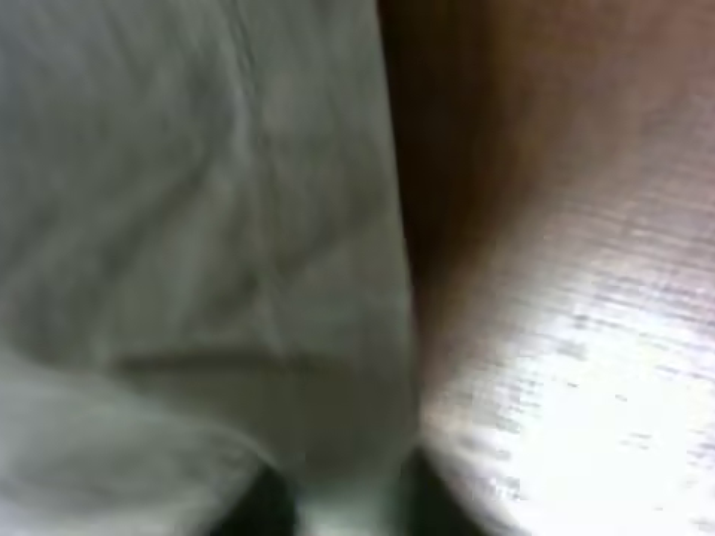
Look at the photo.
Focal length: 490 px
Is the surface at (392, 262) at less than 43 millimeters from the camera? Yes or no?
no
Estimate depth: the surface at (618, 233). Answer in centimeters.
7.6 centimeters
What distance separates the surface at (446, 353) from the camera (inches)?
3.6 inches
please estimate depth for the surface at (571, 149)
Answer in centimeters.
7.2 centimeters
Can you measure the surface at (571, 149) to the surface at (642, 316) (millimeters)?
31 millimeters
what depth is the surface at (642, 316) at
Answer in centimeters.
8.0 centimeters
